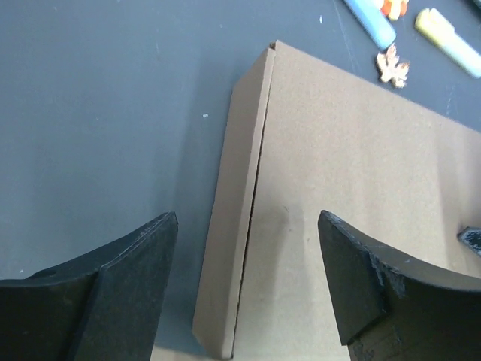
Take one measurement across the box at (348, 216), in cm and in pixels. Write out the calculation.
Physical size: about 18.5 cm
Endpoints: (215, 194), (455, 235)
Apparent size = sqrt((455 - 215)^2 + (235 - 194)^2) = 243 px
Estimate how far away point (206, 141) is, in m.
0.218
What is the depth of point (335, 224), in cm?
12.3
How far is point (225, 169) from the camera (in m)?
0.199
